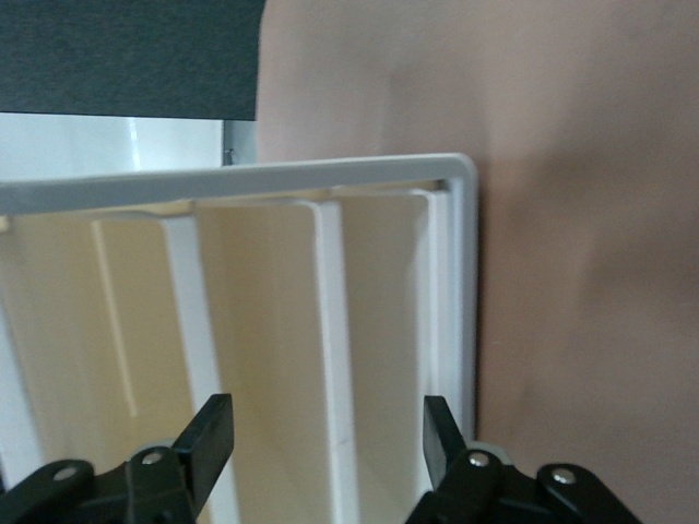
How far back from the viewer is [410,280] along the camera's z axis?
283 millimetres

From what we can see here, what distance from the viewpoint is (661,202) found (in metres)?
0.158

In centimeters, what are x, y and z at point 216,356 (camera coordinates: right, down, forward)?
(-6.3, 4.2, 19.6)

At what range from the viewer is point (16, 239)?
0.174 metres

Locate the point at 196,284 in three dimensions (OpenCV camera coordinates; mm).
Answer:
(-69, 8, 187)

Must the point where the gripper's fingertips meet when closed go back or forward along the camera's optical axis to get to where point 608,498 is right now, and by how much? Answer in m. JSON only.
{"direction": "back", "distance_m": 0.070}

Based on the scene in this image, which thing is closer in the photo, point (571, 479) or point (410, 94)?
point (571, 479)

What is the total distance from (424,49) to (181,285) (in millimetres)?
209

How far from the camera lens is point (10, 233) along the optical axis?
0.554 feet

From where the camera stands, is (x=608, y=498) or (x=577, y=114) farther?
(x=577, y=114)

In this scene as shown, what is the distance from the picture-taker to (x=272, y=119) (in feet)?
1.857

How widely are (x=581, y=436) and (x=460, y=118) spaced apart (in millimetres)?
182

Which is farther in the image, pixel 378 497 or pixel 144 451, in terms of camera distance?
pixel 378 497

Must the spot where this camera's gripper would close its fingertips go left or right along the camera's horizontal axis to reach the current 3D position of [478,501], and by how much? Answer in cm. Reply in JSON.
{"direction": "right", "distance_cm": 3.8}

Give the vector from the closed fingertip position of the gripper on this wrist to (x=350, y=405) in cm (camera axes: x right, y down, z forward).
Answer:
(0.9, 1.3, 6.5)

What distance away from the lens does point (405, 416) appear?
309 millimetres

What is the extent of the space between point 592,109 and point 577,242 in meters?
0.057

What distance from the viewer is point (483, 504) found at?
0.090 m

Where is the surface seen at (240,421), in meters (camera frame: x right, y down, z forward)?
(-0.101, 0.140, 0.379)

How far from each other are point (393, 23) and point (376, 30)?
25 millimetres

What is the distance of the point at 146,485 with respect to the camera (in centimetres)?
10.0

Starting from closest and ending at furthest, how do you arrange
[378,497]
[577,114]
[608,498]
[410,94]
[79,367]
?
[608,498]
[577,114]
[79,367]
[410,94]
[378,497]

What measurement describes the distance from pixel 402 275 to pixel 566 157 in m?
0.129

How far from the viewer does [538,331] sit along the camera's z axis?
21.7 cm

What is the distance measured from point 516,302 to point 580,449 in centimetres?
7.7

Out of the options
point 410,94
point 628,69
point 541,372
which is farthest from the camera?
point 410,94

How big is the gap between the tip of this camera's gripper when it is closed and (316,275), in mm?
80
